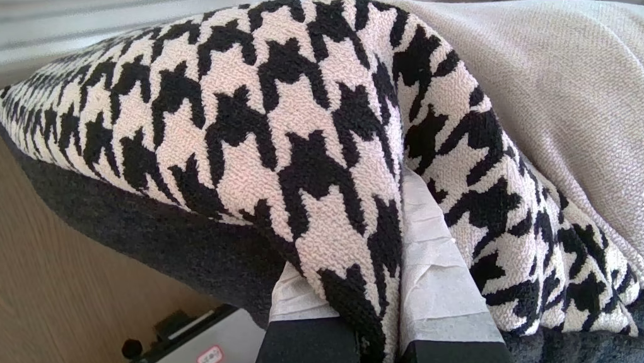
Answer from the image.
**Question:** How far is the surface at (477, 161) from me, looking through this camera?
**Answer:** 4.6 in.

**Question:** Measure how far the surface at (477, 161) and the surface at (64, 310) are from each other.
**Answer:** 29.1 in.

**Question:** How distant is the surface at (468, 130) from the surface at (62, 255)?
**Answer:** 29.1 in.

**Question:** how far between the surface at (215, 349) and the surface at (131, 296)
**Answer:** 11.9 in.

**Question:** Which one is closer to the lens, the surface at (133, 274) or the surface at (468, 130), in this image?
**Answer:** The surface at (468, 130).

